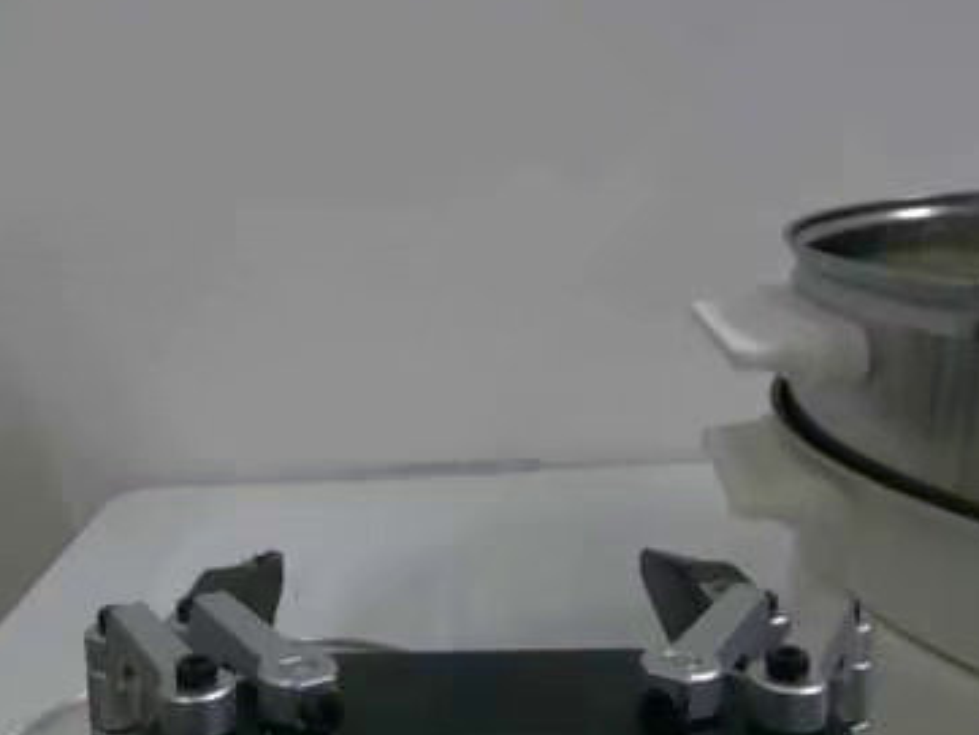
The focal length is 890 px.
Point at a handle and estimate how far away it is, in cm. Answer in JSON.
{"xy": [774, 329], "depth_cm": 31.9}
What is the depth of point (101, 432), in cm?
72.3
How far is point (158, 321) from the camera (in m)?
0.695
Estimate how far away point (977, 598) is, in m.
0.277
